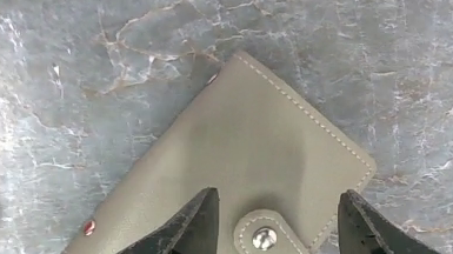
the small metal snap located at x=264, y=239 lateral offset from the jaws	0.6 cm to the left
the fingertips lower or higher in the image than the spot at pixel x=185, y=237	higher
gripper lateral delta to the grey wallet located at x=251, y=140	1.0 cm to the left
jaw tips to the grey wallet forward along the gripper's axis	3.8 cm
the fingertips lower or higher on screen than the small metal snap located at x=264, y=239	higher
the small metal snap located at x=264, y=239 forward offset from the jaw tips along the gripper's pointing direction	0.6 cm
